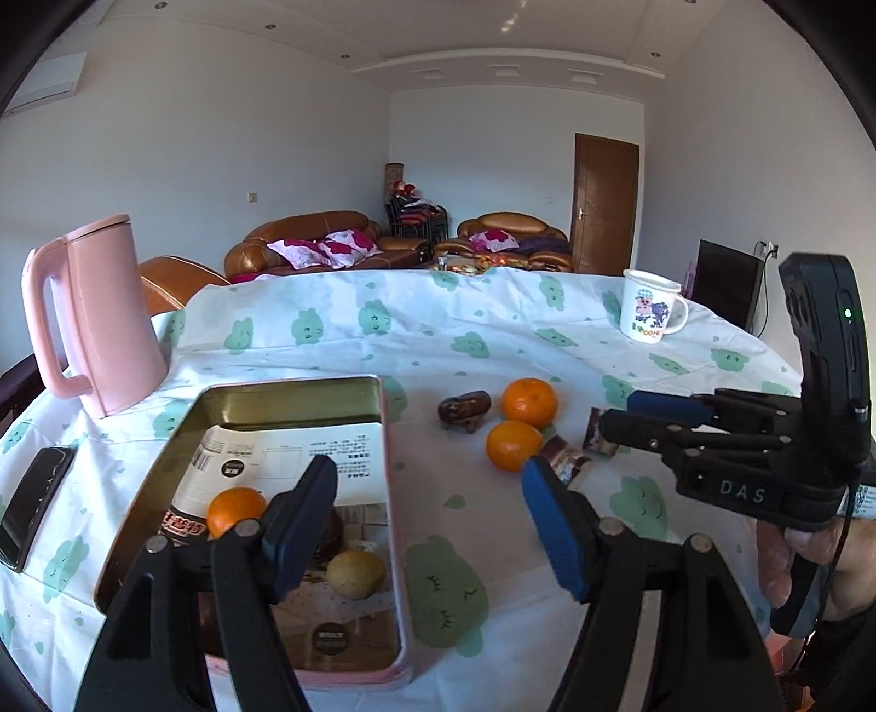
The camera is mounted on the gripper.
Which of the white cartoon mug or the yellowish fruit at (356, 572) would a wiper moving downward from the image's top border reach sooner?
The white cartoon mug
When rendering a z-buffer whose values increase with distance from the camera, which has the smaller value, the brown date or the yellowish fruit at (356, 572)?
The yellowish fruit
Would turning the camera right reduce the error in centring the white cartoon mug?
Yes
To carry something from the white cartoon mug over to the brown date, which direction in the camera image does the arm travel, right or left?
Left
Advising a photographer using on-camera flash on two matching objects: which risks being underexposed, the yellowish fruit at (356, 572) or the white cartoon mug?
The white cartoon mug
